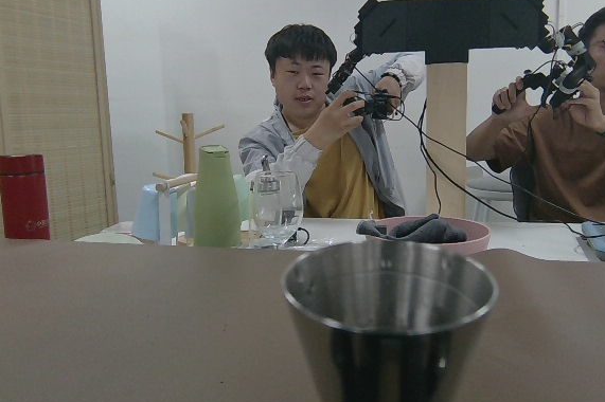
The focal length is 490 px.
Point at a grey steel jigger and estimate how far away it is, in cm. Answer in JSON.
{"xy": [368, 352], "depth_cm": 19.7}
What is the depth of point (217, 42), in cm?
260.8
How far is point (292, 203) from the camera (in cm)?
75.9
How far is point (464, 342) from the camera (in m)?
0.208
